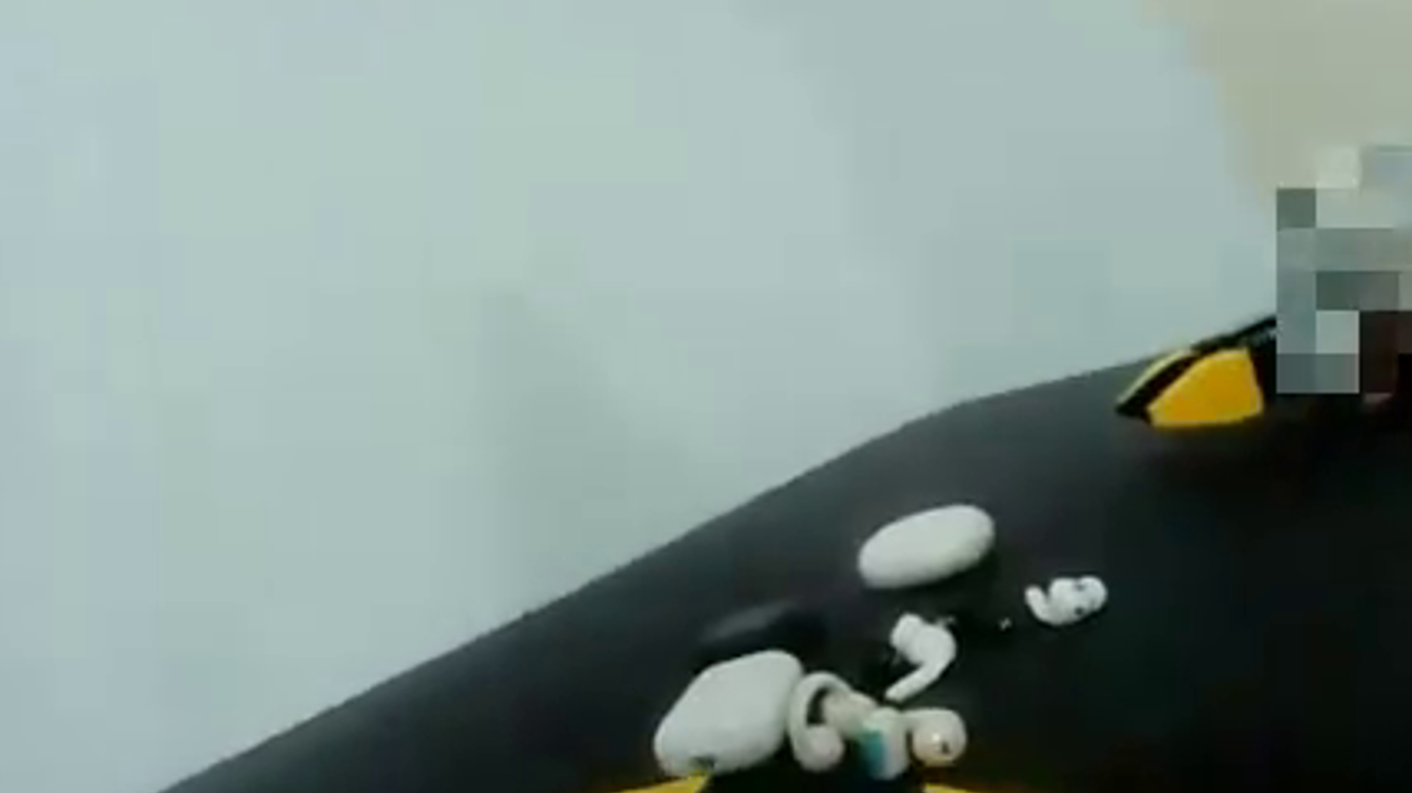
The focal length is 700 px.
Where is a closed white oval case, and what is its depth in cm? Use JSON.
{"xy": [930, 540], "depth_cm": 30.4}
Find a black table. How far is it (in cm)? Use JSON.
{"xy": [1324, 748], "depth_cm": 10.9}
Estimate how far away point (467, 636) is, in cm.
55.2
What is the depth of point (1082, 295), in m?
0.774
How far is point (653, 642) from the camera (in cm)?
37.3
